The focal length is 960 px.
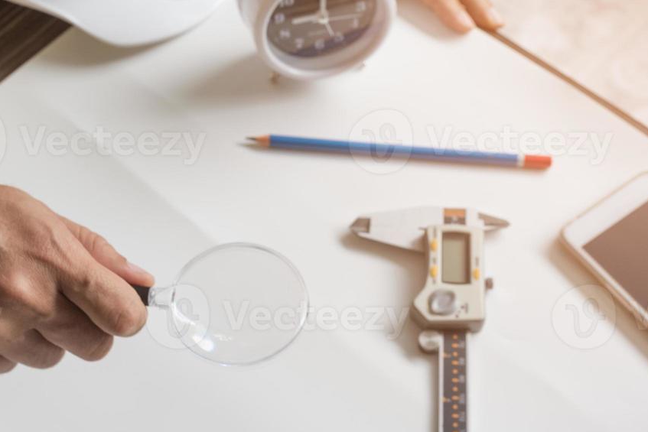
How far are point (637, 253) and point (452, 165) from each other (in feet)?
0.56

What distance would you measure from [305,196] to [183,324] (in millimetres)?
161

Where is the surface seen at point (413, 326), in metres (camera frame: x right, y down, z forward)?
(0.07, 0.09, 0.81)

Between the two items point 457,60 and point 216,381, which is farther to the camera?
point 457,60

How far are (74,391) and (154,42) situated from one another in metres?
0.34

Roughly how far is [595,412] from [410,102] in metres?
0.31

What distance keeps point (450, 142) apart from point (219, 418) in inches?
12.7

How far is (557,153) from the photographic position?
883 millimetres

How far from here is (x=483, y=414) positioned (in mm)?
790

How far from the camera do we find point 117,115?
87cm

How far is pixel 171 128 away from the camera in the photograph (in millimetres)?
868

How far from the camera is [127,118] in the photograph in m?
0.87

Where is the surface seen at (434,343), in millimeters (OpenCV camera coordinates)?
(89, 103, 799)

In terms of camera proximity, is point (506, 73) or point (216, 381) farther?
point (506, 73)

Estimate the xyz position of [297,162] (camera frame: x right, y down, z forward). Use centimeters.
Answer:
(-2, -5, 86)

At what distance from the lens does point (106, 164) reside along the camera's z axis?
0.85 metres

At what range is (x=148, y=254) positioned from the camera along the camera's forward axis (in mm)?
815

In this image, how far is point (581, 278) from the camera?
841 mm

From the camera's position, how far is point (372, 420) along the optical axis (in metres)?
0.78

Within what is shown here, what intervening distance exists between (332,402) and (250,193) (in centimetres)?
19
